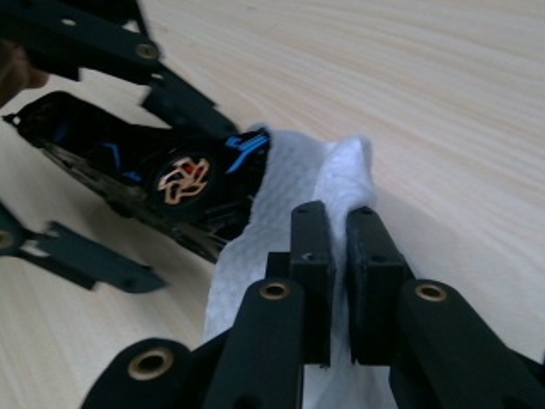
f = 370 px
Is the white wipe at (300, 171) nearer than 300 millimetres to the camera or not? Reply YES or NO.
YES
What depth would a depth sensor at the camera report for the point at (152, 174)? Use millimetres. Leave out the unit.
113
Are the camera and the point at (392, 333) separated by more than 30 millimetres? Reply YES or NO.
YES
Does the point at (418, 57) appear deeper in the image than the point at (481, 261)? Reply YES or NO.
YES
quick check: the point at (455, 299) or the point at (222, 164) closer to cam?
point at (455, 299)
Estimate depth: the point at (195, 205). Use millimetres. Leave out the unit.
110
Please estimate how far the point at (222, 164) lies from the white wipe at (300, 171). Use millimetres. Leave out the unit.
25
